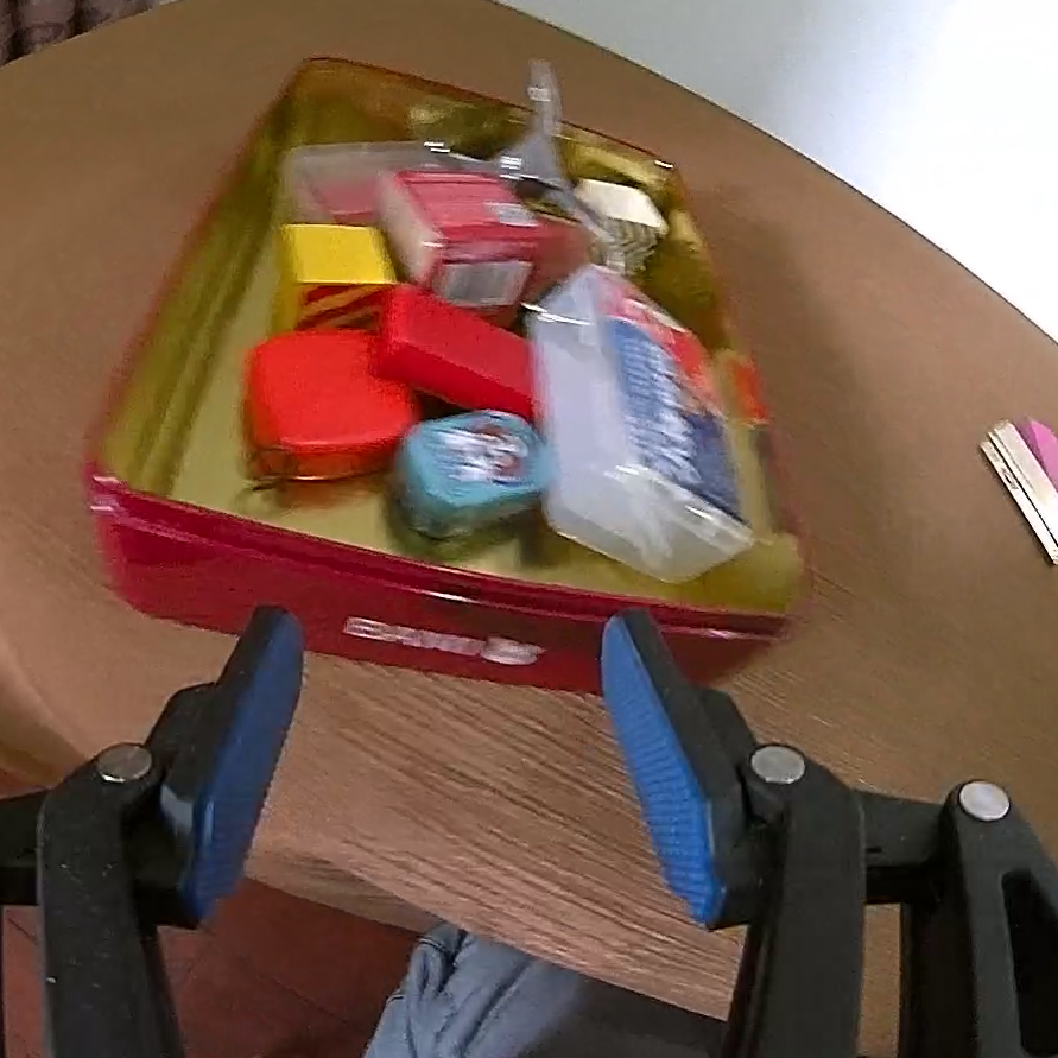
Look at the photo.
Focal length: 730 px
Starting from the centre of the picture, which direction leads away from the yellow block at (333, 272), left or right?
right
Which way should the camera pan to push the yellow block at (333, 272) out of the frame as quickly as possible: right or left?
right
